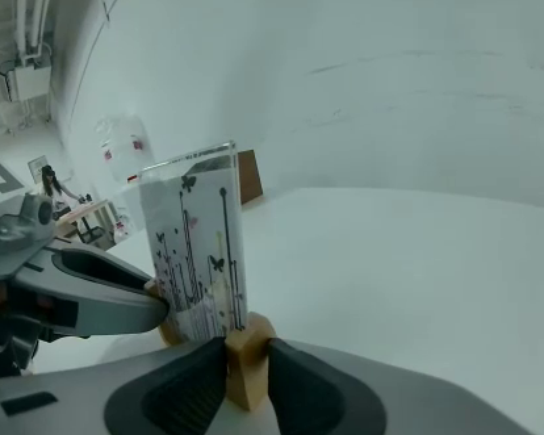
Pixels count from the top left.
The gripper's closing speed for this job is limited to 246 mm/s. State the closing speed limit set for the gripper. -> The gripper's closing speed is limited to 246 mm/s.
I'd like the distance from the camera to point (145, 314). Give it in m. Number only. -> 0.105
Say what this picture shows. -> A robot gripper is at a clear container decorated with dark plant and butterfly designs, above a white surface.
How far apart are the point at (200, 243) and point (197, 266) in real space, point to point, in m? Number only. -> 0.014
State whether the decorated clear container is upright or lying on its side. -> Upright, slightly tilted
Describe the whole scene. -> A gripper with dark and tan fingertips is in the foreground around a clear, decorated container. Behind it are a white surface, a scuffed pale wall and a brown object. At the far left, a person with dark hair is near a table in a bright room.
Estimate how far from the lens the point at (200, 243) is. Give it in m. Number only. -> 0.100
